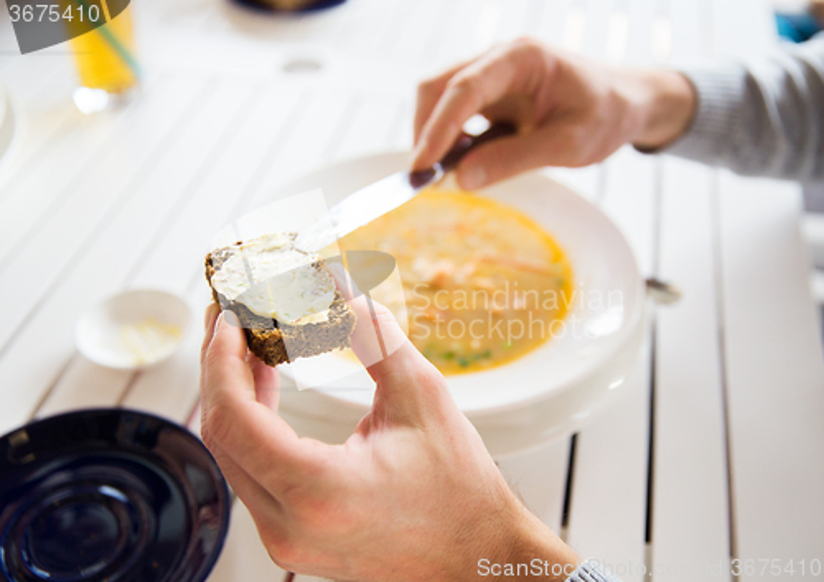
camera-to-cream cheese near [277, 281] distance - 0.338 meters
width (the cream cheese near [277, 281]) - 0.049 meters
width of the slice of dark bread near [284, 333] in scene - 0.069 meters
